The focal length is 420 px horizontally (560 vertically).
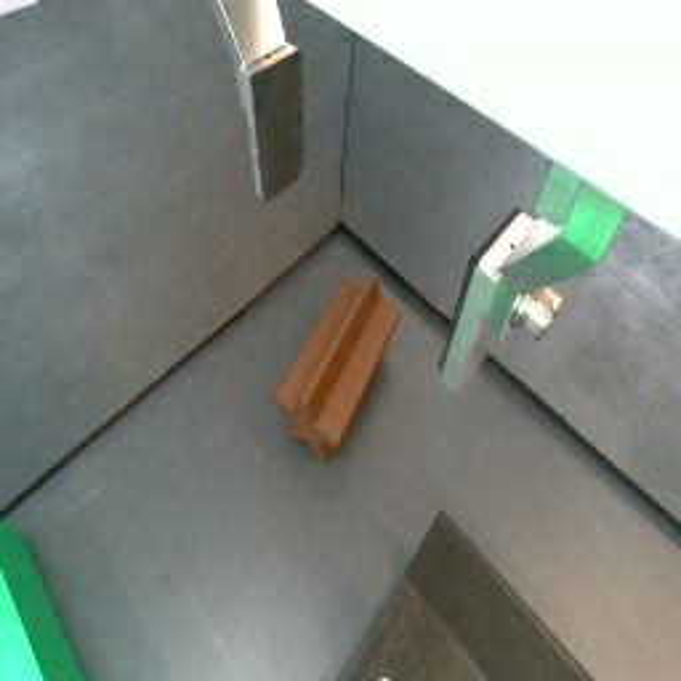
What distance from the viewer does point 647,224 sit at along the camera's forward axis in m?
0.287

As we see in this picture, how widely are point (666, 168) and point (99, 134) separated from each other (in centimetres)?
33.5

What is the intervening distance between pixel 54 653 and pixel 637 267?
40.4 cm

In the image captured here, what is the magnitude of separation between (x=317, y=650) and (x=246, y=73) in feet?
0.764

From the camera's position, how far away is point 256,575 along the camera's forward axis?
266 millimetres

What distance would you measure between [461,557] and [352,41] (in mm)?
365

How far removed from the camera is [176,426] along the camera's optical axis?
1.031 feet

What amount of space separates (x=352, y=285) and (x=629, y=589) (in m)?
0.242

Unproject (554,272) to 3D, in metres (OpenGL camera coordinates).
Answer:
(0.051, 0.012, -0.096)

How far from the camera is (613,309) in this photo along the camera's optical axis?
29.5 cm

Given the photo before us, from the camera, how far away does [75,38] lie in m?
0.289

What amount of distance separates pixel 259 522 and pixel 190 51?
27.7 cm

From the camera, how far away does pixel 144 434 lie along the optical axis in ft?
1.020

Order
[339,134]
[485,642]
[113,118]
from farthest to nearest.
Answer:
1. [339,134]
2. [113,118]
3. [485,642]

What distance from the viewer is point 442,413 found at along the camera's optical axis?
1.057ft

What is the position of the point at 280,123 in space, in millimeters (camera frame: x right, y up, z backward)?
(-19, 62, -156)

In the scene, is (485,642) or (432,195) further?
(432,195)

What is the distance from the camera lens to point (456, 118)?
1.169ft

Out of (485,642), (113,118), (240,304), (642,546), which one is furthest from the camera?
(240,304)

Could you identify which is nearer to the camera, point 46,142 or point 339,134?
point 46,142

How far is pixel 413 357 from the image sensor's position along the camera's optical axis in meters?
0.347

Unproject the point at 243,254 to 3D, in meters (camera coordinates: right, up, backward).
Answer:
(-0.076, 0.058, -0.357)

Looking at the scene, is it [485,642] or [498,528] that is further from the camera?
[498,528]
